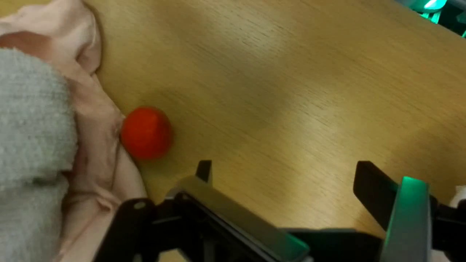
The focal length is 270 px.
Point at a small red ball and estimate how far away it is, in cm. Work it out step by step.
Position in the image: (146, 128)
Edge pixels: (146, 107), (146, 159)
Size in the image = 159 - 107 = 52 px
True size ≈ 4.6 cm
Depth = focal length · true size / size in the image = 270 · 4.6 / 52 = 23.9 cm
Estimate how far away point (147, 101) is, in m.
0.266
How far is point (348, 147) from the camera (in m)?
0.261
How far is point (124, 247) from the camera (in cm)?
8.0
